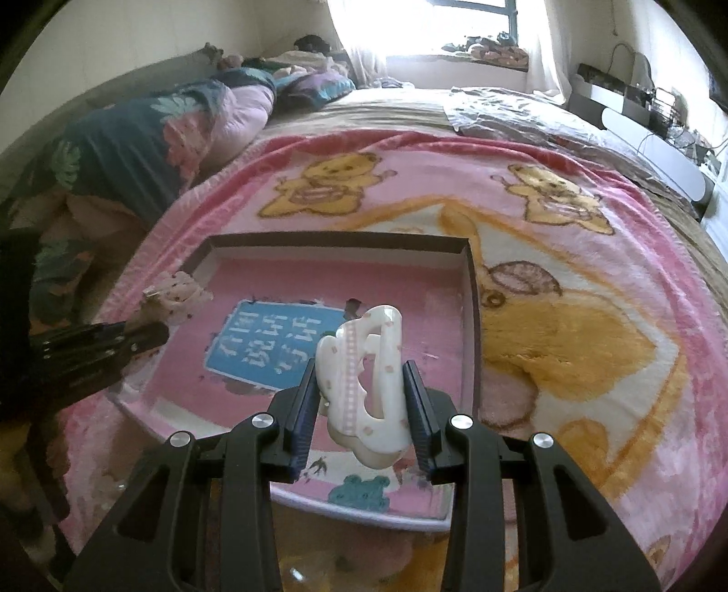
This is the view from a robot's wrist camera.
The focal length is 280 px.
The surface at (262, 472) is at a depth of 6 cm.
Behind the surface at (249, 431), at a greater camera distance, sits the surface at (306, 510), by 5 cm.
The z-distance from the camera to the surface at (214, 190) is 46 cm.
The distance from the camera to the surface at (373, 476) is 15 cm.
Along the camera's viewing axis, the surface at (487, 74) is 169 cm out.
